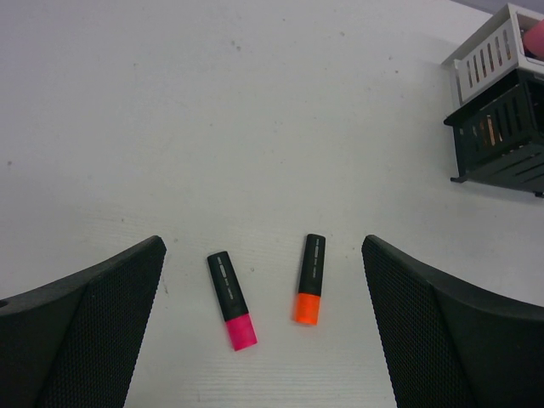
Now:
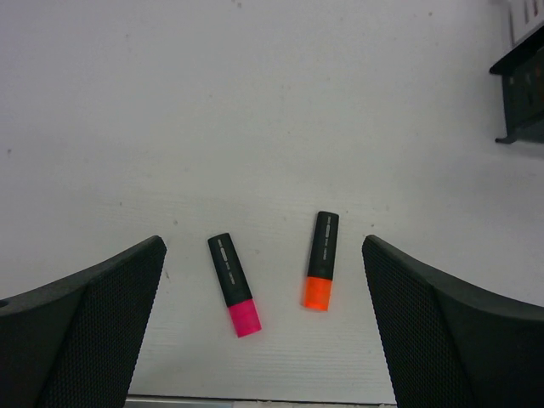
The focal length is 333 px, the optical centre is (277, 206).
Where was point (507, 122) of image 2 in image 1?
[458, 165]
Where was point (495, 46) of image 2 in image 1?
[447, 102]
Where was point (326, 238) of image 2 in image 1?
[315, 258]
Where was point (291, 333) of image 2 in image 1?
[284, 347]
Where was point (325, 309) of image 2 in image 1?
[315, 323]
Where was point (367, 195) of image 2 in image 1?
[349, 221]
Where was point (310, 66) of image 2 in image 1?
[299, 106]
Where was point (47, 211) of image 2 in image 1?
[46, 225]
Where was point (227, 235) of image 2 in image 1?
[225, 253]
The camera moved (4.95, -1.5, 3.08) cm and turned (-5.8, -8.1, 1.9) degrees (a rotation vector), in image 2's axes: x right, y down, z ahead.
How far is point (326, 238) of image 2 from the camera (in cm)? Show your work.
Same point in image 1: (315, 258)
Lens distortion: small
Corrected for the turn = (315, 258) rotated by (5.8, 8.1, -1.9) degrees = (364, 223)
Shift in x = 364 - 326 = 38 px
Pixels from centre = 364 - 277 = 87 px
Depth = (focal length * move right - pixels from centre * move ahead) / shift = (333 * 4.95 - 87 * 3.08) / 38 = (1648.35 - 267.96) / 38 = 1380.39 / 38 = 36.3 cm
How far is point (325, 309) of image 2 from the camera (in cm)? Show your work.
Same point in image 1: (315, 323)
Lens distortion: small
Corrected for the turn = (315, 323) rotated by (5.8, 8.1, -1.9) degrees = (365, 287)
Shift in x = 365 - 325 = 40 px
Pixels from centre = 365 - 277 = 88 px
Depth = (focal length * move right - pixels from centre * move ahead) / shift = (333 * 4.95 - 88 * 3.08) / 40 = (1648.35 - 271.04) / 40 = 1377.31 / 40 = 34.4 cm
